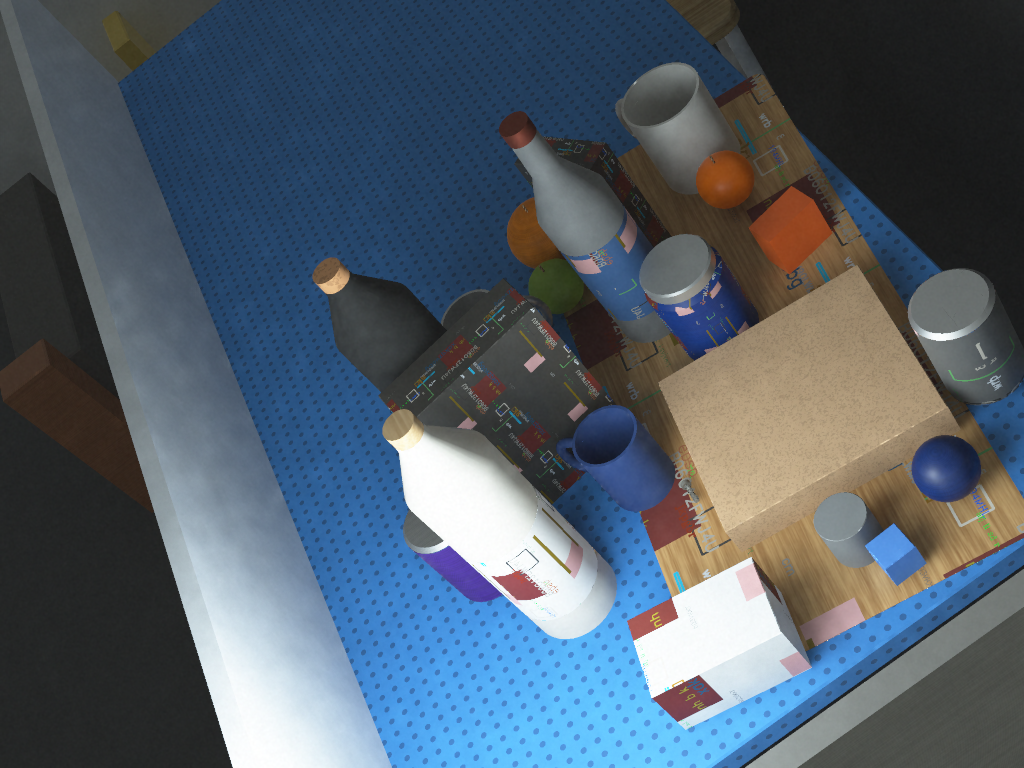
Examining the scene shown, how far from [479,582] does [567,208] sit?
36.4 cm

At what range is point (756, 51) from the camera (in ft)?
10.578

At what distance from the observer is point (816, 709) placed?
1342mm

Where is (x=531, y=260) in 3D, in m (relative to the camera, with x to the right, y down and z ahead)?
(0.021, -0.134, 1.730)

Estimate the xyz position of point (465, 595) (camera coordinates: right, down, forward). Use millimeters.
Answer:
(-45, 206, 1552)

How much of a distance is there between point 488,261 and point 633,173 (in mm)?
194

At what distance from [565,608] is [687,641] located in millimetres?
148

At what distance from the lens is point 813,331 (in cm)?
148.4

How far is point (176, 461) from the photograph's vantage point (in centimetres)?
153.9

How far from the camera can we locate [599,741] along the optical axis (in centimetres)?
140.3

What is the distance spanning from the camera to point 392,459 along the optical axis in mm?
1730

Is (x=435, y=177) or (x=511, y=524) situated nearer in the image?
(x=511, y=524)

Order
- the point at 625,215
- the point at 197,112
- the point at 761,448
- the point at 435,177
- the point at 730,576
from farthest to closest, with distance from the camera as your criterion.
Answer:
the point at 197,112 > the point at 435,177 > the point at 625,215 > the point at 761,448 > the point at 730,576

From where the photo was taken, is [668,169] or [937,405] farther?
[668,169]

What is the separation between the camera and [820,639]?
1348 millimetres

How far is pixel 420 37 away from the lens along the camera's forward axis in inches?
84.82

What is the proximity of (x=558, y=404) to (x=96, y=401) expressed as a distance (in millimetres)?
1844
